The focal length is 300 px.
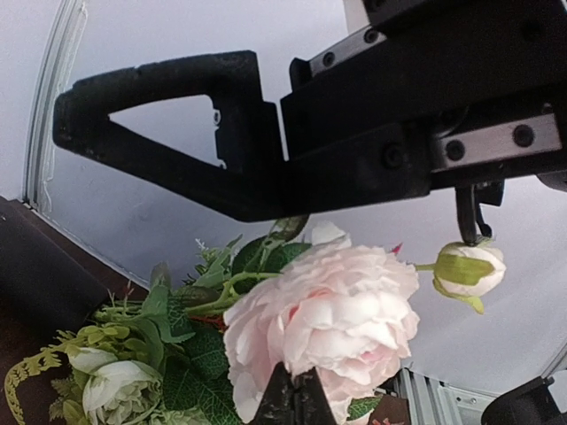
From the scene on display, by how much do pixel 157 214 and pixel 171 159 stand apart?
1.152ft

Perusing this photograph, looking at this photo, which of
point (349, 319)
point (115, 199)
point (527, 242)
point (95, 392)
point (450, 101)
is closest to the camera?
point (450, 101)

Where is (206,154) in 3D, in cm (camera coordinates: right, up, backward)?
(-10.7, 8.5, -36.3)

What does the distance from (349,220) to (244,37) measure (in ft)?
0.854

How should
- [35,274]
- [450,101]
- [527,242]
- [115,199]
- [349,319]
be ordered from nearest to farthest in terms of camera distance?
1. [450,101]
2. [349,319]
3. [35,274]
4. [527,242]
5. [115,199]

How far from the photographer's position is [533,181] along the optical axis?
11.36 inches

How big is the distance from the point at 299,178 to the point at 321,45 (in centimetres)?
27.9

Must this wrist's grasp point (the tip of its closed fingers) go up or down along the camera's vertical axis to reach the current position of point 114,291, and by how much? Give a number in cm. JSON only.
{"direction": "down", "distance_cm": 3.4}

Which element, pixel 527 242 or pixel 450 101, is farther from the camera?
pixel 527 242

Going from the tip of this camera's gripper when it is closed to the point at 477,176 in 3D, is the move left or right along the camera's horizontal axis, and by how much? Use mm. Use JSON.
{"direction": "right", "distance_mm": 48}

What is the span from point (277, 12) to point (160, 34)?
0.556 ft

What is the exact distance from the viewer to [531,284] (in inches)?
12.60

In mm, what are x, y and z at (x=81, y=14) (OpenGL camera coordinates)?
(-365, 360, -343)

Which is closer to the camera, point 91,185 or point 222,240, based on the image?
point 222,240

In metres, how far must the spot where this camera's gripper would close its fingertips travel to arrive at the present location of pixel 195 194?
0.068

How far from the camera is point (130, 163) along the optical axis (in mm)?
72

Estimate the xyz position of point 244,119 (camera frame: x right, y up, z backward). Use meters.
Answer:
(-0.016, 0.036, -0.099)

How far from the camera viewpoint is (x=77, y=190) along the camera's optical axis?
420 millimetres

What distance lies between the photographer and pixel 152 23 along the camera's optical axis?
332mm

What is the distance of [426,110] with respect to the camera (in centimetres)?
6.8

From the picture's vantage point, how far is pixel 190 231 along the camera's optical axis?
38.9 centimetres

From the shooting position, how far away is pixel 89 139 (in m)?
0.064

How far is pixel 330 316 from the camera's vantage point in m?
0.088

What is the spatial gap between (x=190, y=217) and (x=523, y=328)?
0.516 meters

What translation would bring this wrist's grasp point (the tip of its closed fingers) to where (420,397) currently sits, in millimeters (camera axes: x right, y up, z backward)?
(176, -188, -239)

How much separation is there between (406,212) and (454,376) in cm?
28.3

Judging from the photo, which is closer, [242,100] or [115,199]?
[242,100]
